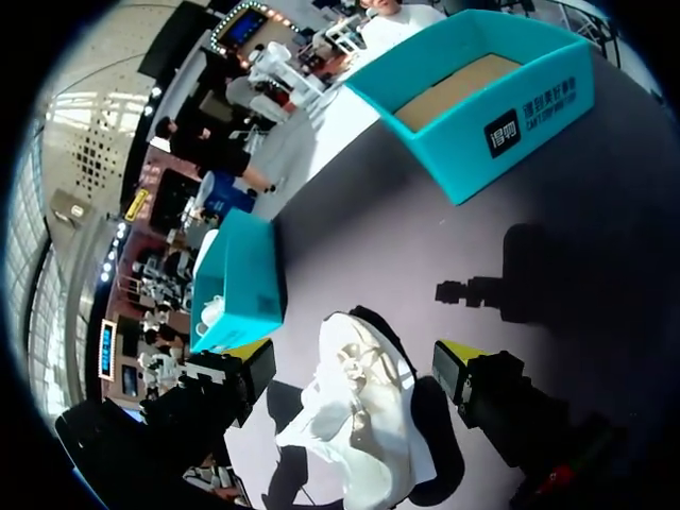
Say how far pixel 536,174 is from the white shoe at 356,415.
The distance of pixel 536,174 from the white shoe at 356,415 is about 368 mm.
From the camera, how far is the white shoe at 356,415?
The white shoe at 356,415 lies at roughly 186 mm from the camera.
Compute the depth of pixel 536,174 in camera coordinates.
The distance from the camera to pixel 536,174 is 214 mm.
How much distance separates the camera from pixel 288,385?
From where the picture was taken, pixel 288,385 is about 404 mm away.
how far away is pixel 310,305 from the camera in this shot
The distance from the camera to pixel 310,305 comes out to 423 mm.
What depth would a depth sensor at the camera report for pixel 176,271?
The camera depth at pixel 176,271 is 2883 mm.
